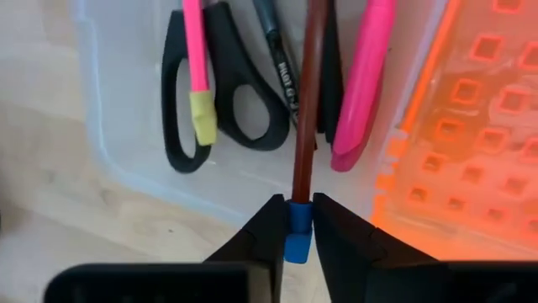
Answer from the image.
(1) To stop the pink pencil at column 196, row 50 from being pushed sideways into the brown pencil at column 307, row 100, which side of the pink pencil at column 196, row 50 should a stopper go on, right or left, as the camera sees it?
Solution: right
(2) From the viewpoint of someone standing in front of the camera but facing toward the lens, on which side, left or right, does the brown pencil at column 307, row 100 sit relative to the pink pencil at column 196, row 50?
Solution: left
